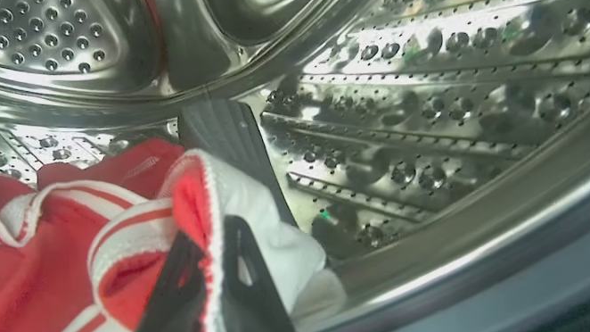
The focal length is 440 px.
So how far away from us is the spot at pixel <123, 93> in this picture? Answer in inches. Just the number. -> 14.4
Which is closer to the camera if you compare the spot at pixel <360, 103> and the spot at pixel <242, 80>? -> spot at pixel <360, 103>
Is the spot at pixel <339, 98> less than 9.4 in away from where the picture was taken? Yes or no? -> no
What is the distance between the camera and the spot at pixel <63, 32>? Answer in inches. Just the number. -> 12.9
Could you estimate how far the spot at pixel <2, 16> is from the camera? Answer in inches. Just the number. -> 12.1
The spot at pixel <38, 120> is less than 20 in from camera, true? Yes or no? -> yes
